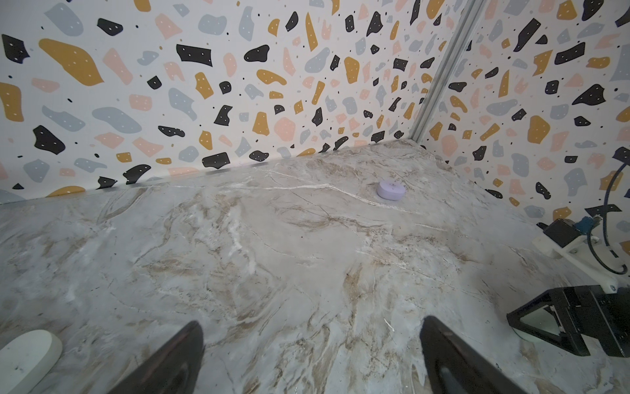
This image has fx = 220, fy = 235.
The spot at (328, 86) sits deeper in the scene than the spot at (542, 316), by 21.5 cm.
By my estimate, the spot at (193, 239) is 35.5 cm from the camera.
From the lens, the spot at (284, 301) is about 30.7 cm away.
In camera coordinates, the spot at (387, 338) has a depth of 29.4 cm.
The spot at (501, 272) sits 40.3 cm from the camera.
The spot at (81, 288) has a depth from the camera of 28.0 cm.
